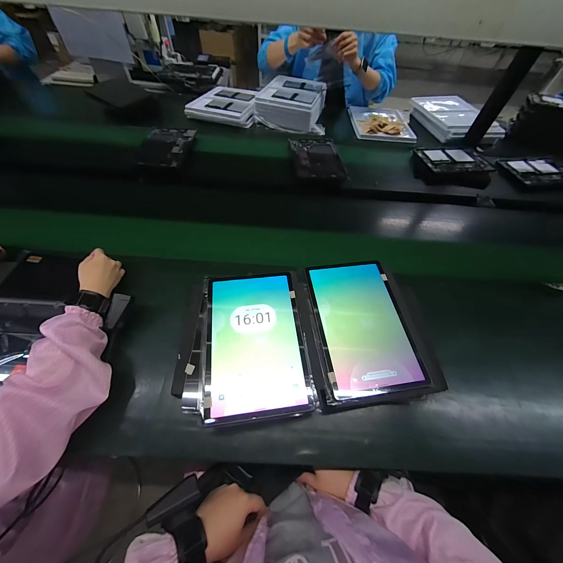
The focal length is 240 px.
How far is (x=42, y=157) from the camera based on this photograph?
108.0 cm

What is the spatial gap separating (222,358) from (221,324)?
0.060 metres

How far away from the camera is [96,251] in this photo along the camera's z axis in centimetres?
50.2

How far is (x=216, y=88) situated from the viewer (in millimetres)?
1137

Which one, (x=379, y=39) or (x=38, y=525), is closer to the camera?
(x=38, y=525)

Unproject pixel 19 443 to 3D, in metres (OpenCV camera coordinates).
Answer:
(-0.339, 0.210, 0.310)

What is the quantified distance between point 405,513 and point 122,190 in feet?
5.399

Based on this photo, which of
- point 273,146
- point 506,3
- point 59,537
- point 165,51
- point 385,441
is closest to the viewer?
point 506,3

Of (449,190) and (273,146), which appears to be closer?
(449,190)

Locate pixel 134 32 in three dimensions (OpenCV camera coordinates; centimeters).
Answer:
(-67.3, -114.5, 110.0)

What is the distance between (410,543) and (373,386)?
0.669ft

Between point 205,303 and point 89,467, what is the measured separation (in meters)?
0.554

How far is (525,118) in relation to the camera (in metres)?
1.042

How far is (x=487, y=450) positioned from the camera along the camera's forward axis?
0.415 meters

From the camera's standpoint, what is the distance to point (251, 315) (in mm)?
441

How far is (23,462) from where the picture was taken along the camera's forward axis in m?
0.309

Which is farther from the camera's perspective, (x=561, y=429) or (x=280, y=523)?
(x=561, y=429)

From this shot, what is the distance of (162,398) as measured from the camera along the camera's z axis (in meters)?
0.433

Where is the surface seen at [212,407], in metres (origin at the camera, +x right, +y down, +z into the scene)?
(-0.103, 0.188, 0.359)

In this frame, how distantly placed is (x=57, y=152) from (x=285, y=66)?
1167 millimetres

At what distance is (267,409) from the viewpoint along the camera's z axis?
0.365 metres

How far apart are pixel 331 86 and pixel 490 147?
2.652 ft

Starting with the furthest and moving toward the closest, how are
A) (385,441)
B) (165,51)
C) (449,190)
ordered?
(165,51) > (449,190) > (385,441)
